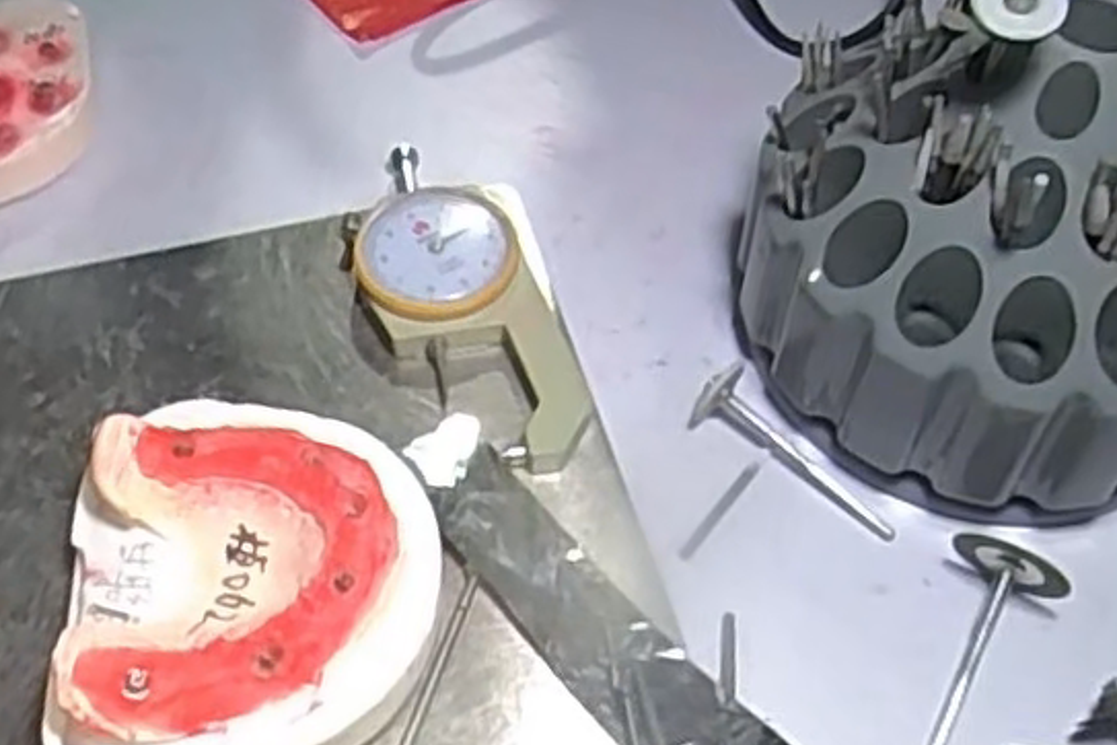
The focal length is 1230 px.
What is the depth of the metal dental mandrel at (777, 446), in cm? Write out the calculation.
Edges: (691, 411), (894, 530)
True size: about 4.9 cm
Size in the image = sqrt((894 - 691)^2 + (530 - 411)^2) = 235 px
Depth = focal length * true size / size in the image = 1230 * 4.9 / 235 = 25.6 cm
